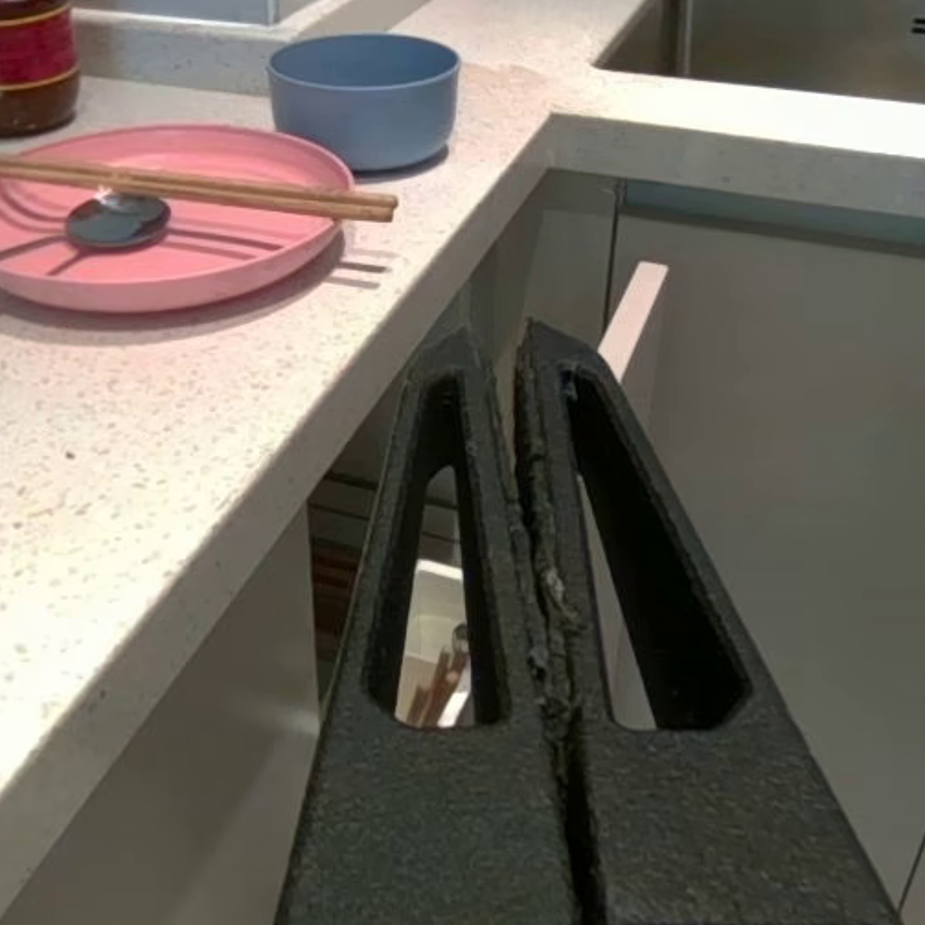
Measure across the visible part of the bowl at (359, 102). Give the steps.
True span ≈ 10.6 cm
Edge pixels: (273, 107), (456, 98)
Span in the image = sqrt((456 - 273)^2 + (107 - 98)^2) = 183 px
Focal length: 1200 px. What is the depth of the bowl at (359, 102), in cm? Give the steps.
Distance from the camera = focal length * true span / span in the image = 1200 * 10.6 / 183 = 69.5 cm
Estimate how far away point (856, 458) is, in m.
0.860
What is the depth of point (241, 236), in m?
0.604
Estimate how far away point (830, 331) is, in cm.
81.5
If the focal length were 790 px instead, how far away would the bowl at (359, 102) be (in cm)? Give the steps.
Distance from the camera = focal length * true span / span in the image = 790 * 10.6 / 183 = 45.8 cm
